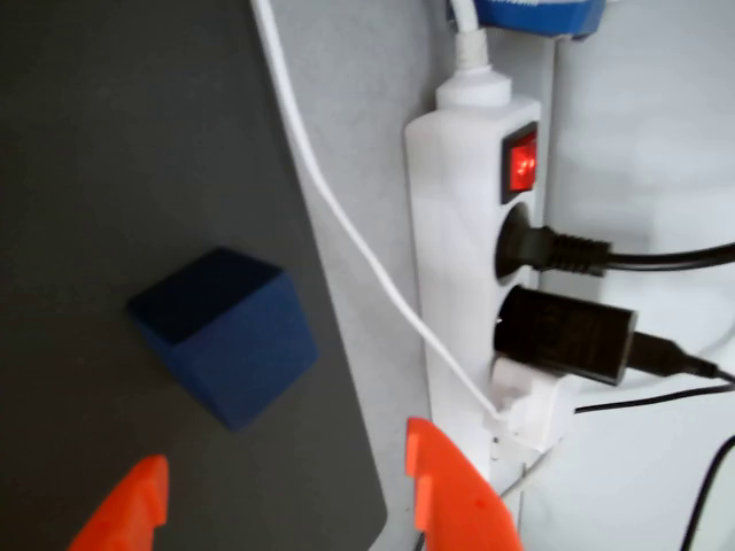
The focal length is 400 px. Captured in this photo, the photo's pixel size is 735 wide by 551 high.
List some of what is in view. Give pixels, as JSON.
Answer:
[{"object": "white cable", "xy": [353, 232]}, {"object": "white power strip", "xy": [459, 230]}, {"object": "blue cube", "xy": [224, 333]}]

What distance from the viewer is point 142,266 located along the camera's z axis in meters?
0.146
